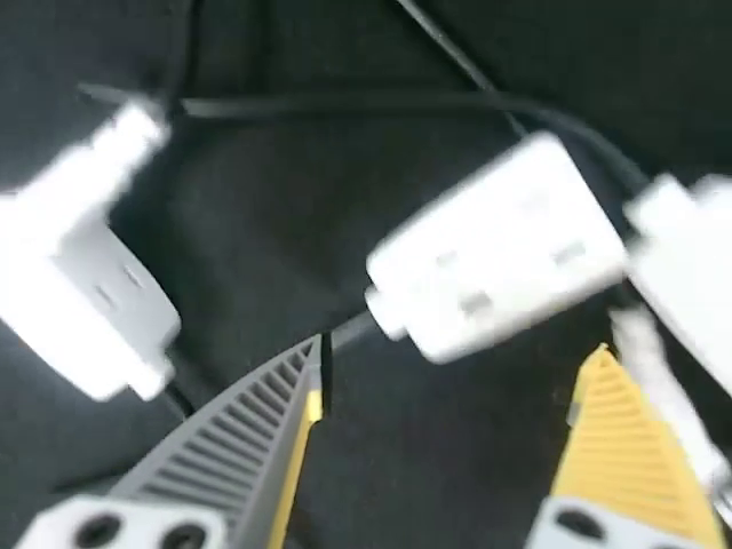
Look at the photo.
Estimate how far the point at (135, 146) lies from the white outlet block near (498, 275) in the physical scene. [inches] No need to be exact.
3 inches.
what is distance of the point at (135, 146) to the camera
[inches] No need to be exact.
4 inches.
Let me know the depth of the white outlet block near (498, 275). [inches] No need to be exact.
4 inches.
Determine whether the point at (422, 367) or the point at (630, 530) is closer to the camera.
The point at (630, 530).
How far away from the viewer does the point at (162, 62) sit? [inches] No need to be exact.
5 inches.
